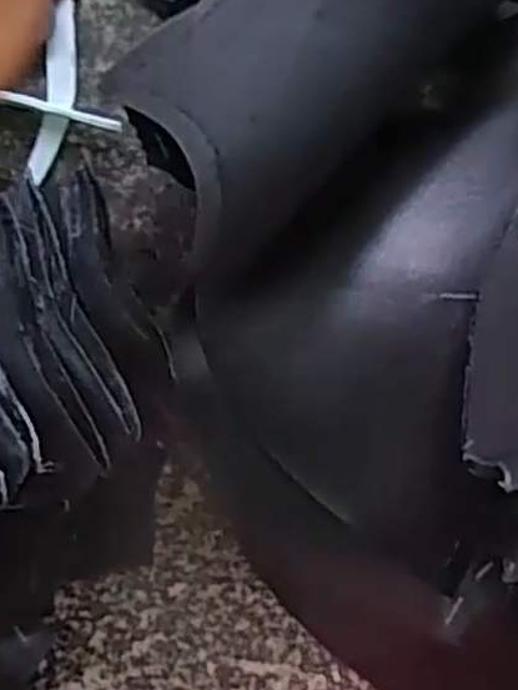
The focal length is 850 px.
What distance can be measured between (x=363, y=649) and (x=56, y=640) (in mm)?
129

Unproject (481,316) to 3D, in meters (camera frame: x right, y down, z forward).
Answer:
(0.077, -0.010, 0.297)

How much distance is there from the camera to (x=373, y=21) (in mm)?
319

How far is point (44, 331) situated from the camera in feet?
1.078

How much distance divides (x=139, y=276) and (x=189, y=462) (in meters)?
0.084

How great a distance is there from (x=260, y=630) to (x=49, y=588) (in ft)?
0.300

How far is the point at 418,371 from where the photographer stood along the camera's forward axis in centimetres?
31.0

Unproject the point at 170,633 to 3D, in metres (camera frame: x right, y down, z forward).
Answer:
(-0.037, 0.121, 0.354)

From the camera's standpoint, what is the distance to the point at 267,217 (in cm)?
32.8

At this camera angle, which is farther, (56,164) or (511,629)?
(56,164)

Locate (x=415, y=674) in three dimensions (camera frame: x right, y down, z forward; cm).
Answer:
(6.2, 13.1, 33.8)

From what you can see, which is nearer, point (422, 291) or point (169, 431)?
point (422, 291)

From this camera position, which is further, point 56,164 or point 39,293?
point 56,164

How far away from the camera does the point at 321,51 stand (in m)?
0.313

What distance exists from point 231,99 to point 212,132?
15mm

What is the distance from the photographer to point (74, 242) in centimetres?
34.6

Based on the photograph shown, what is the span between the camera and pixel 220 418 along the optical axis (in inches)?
13.52

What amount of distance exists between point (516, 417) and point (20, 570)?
21.2 cm

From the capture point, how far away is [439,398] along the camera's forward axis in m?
0.302

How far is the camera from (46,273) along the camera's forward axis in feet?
1.088

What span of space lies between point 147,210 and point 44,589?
17.0 centimetres
